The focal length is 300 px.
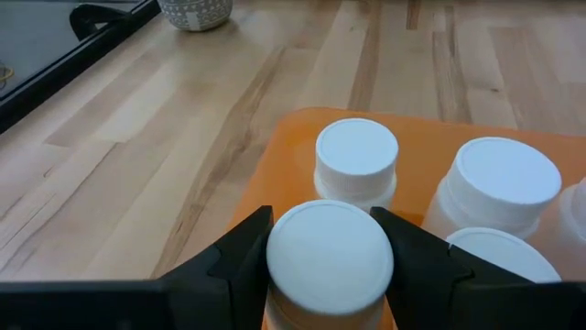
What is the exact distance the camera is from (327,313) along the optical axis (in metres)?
0.077

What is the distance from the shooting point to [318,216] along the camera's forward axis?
0.093m

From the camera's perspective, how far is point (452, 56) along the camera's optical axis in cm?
32.0

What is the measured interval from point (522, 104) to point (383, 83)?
122mm

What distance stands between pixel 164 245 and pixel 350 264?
0.525ft

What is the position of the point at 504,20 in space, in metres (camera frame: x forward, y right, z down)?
(0.367, 0.262, -0.185)

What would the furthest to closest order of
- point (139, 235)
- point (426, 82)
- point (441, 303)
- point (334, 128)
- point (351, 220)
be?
point (426, 82) > point (139, 235) > point (334, 128) > point (351, 220) > point (441, 303)

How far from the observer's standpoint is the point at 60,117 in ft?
1.028

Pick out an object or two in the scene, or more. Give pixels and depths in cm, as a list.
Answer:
- white pill bottle (330, 259): 8.6 cm

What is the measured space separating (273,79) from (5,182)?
0.262 meters

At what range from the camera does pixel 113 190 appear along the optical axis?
24.3 centimetres

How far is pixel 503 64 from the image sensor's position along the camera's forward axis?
30.4 centimetres

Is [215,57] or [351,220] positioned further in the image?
[215,57]

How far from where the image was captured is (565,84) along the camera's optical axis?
0.274 meters

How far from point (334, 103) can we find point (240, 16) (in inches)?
10.20

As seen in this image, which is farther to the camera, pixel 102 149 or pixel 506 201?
pixel 102 149

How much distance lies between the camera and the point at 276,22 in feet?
1.357

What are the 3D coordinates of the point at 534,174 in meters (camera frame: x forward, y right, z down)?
(0.118, 0.096, 0.003)
